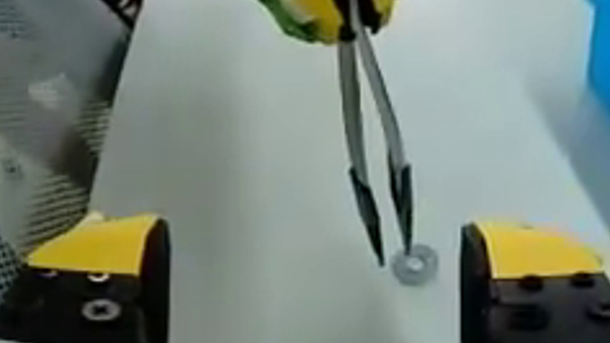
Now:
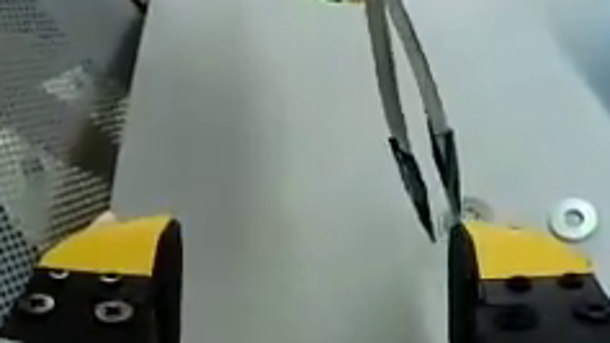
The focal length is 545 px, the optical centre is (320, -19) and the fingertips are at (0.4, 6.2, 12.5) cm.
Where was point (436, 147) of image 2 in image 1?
[393, 180]
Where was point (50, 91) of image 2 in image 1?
[34, 95]
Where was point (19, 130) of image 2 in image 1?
[3, 133]
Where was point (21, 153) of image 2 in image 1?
[4, 158]
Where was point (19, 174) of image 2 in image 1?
[1, 179]
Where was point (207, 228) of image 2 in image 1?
[189, 236]
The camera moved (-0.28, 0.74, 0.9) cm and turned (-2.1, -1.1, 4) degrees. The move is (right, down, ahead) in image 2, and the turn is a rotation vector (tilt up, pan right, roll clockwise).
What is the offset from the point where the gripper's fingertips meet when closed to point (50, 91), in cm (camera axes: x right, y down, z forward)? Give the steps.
Match in image 1: (34, 95)
Lens distortion: too large to triangulate
Estimated depth ≈ 24.0 cm
Right of the camera ≈ -13.2 cm
Down from the camera ≈ 5.4 cm
From the fingertips = (right, down, depth) - fingertips = (-13.2, 5.4, 24.0) - (0.4, 6.2, 12.5) = (-13.6, -0.8, 11.5) cm
Between the fingers? no
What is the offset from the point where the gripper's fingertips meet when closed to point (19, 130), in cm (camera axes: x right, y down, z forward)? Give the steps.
Match in image 1: (3, 133)
Lens distortion: too large to triangulate
Estimated depth ≈ 21.3 cm
Right of the camera ≈ -13.6 cm
Down from the camera ≈ 6.7 cm
From the fingertips = (right, down, depth) - fingertips = (-13.6, 6.7, 21.3) - (0.4, 6.2, 12.5) = (-14.0, 0.5, 8.8) cm
Between the fingers? no
